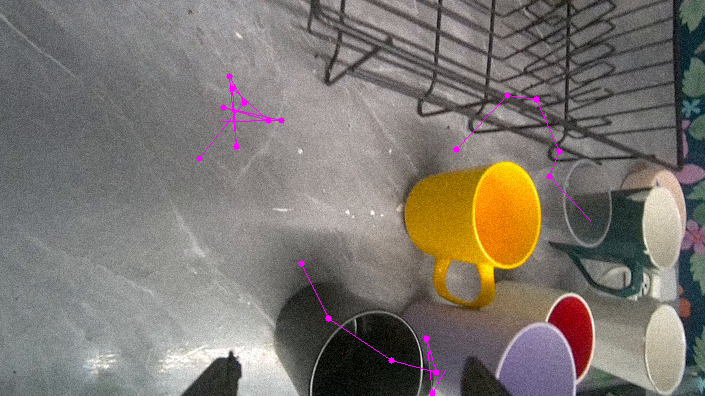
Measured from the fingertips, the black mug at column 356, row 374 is 0.198 m away.
